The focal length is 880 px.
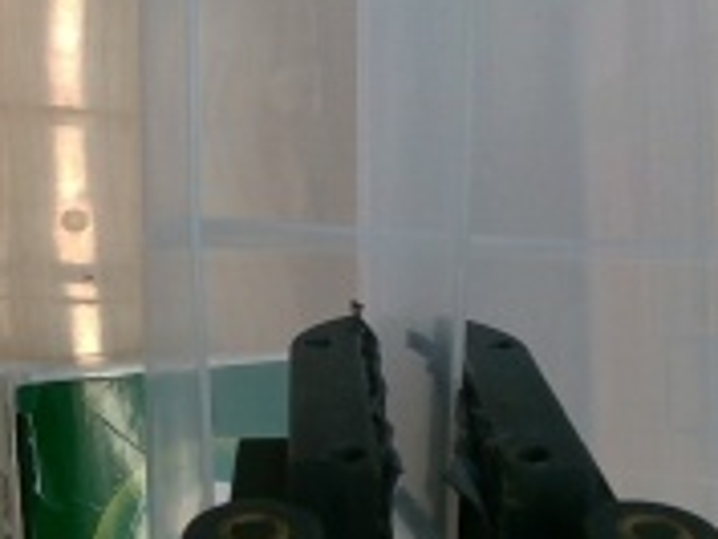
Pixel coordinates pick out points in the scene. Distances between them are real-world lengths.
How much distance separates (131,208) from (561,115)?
0.423ft

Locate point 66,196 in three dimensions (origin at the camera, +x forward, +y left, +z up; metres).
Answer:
(0.250, 0.083, 0.021)

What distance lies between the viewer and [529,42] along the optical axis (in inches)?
7.55

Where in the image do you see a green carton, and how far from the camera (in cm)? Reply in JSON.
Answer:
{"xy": [83, 508], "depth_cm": 16.6}

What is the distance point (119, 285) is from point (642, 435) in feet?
0.487

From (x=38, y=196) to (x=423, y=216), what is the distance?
160mm

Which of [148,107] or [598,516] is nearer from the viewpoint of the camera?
[598,516]

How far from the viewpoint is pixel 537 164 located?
19.1 centimetres

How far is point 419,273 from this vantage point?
0.118 meters

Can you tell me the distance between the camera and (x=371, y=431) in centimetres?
8.5

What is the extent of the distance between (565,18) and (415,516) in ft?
0.429

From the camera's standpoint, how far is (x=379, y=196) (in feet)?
0.389

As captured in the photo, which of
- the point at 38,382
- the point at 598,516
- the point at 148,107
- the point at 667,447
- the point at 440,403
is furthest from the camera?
the point at 148,107

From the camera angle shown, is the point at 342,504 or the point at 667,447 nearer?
the point at 342,504

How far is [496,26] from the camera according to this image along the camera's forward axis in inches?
7.38

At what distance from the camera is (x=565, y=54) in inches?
7.76

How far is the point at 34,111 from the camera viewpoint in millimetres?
247

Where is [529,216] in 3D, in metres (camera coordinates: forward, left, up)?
(0.189, -0.036, 0.011)
